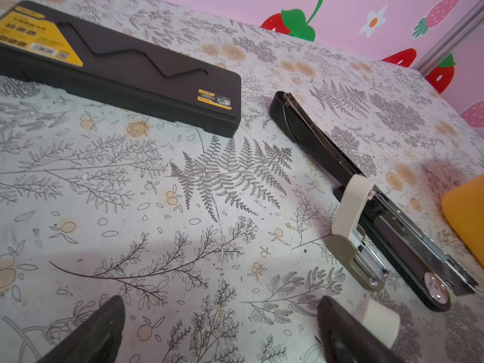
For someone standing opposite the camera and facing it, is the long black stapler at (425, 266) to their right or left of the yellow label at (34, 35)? left
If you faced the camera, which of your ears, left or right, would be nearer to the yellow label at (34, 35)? right
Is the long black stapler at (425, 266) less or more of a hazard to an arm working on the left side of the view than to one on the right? less
